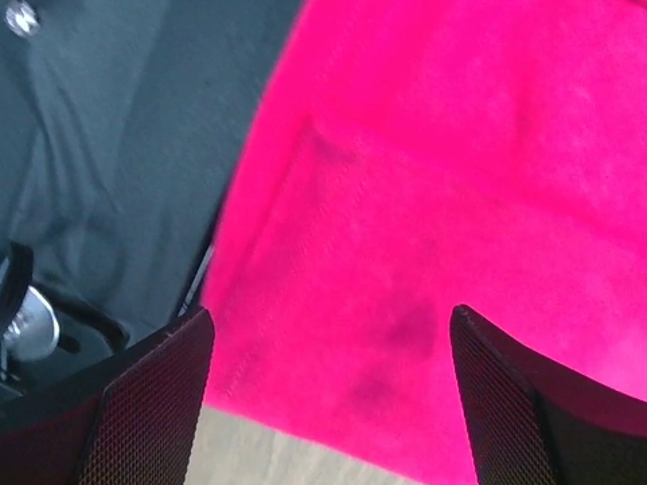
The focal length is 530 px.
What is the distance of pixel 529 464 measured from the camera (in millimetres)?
86

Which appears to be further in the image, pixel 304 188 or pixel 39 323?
pixel 39 323

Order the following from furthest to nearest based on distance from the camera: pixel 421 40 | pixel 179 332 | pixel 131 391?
pixel 421 40 → pixel 179 332 → pixel 131 391

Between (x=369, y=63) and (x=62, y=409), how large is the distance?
0.381 ft

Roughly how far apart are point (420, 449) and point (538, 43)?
136mm

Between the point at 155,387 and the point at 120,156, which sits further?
the point at 120,156

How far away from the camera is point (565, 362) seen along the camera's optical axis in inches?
6.56

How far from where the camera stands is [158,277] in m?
0.18

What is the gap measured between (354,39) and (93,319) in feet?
0.42

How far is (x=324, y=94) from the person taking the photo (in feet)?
0.51

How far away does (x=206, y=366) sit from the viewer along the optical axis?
147 mm

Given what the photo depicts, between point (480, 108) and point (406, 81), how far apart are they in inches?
0.89

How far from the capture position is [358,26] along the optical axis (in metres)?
0.15

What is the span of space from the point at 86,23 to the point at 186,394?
0.368ft

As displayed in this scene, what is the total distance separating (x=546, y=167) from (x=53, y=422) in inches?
5.40

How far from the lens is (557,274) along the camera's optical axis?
0.16m

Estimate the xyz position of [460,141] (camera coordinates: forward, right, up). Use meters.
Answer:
(0.153, 0.040, 0.030)

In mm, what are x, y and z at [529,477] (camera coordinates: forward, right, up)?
(86, 35, -40)

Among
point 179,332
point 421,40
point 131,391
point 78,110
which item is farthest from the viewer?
point 78,110

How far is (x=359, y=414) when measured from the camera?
0.18 meters

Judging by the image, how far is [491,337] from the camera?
0.12 m

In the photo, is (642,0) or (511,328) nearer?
(642,0)

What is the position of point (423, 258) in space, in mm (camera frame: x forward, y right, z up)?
(164, 31, -5)
